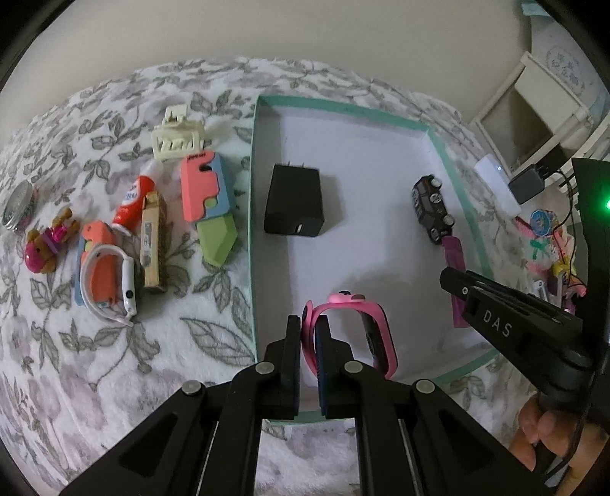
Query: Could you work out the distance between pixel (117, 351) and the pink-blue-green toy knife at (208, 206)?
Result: Roughly 0.137 metres in a straight line.
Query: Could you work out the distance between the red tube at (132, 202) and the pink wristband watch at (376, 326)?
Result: Roughly 0.201 metres in a straight line.
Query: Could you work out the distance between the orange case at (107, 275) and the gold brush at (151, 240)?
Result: Roughly 0.049 metres in a straight line.
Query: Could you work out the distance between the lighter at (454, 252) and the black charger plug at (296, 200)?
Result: Roughly 0.138 metres in a straight line.
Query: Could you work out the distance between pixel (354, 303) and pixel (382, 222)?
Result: Roughly 0.116 metres in a straight line.
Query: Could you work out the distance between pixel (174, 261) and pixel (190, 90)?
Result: Roughly 0.259 metres in a straight line.
